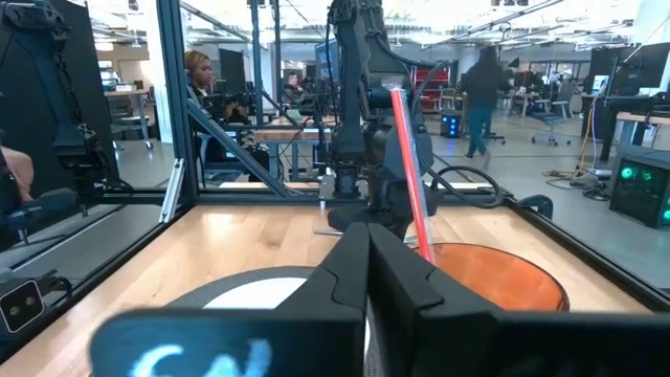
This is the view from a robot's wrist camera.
(1) Pixel (571, 248) is how far from the camera?
(1) 109 cm
(2) 49 cm
(3) 73 cm
(4) 162 cm
Solution: 2
(2) Which is closer: pixel (499, 218), pixel (456, 345)?
(1) pixel (499, 218)
(2) pixel (456, 345)
Solution: 2
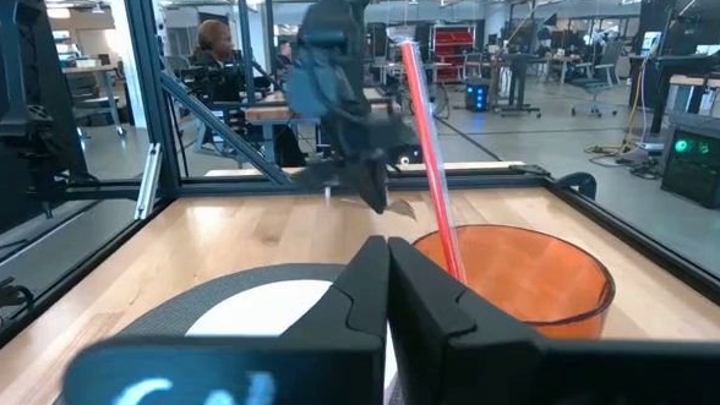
(3) Pixel (582, 36) is how far from the camera?
(1) 219 cm
(2) 1398 cm
(3) 754 cm
(4) 407 cm
Solution: 4
(4) Which is closer: pixel (348, 282), pixel (161, 278)?
(1) pixel (161, 278)
(2) pixel (348, 282)
Solution: 2
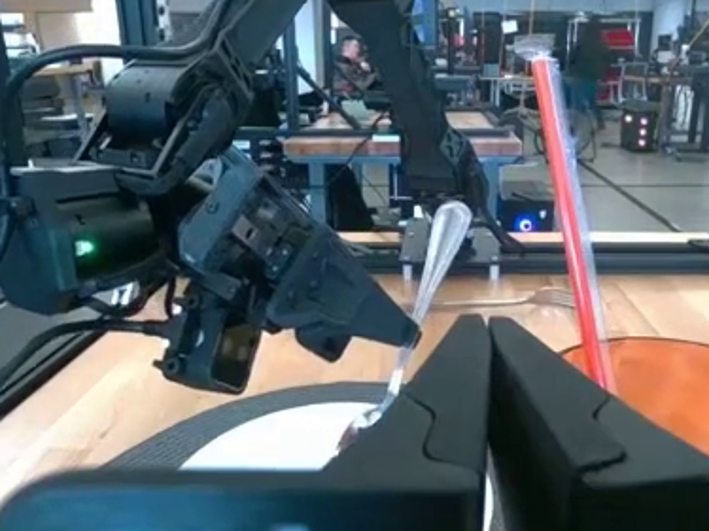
(5) Pixel (299, 448) is how far from the camera?
(1) 149 cm
(2) 74 cm
(3) 37 cm
(4) 300 cm
Solution: 3
(6) Which is closer: pixel (182, 59), pixel (244, 237)?
(1) pixel (182, 59)
(2) pixel (244, 237)
Solution: 2
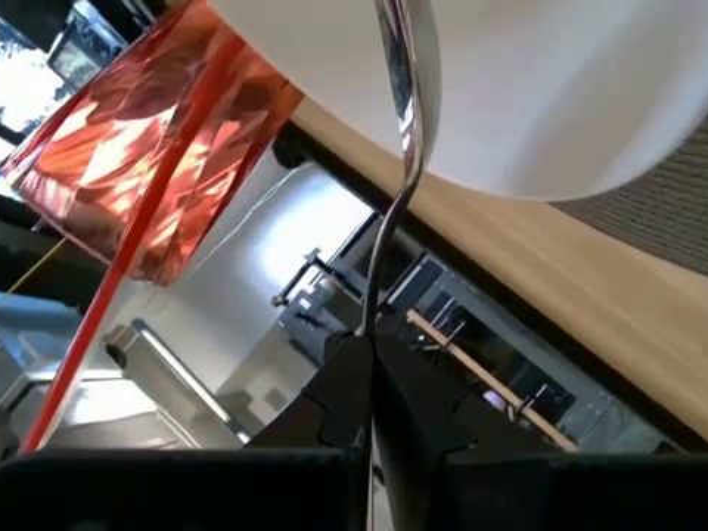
(7) Pixel (441, 295) is how far from the camera?
(1) 1386 cm
(2) 332 cm
(3) 679 cm
Solution: 2
(8) Which is closer: pixel (133, 87), pixel (64, 306)?
(1) pixel (133, 87)
(2) pixel (64, 306)
Solution: 1
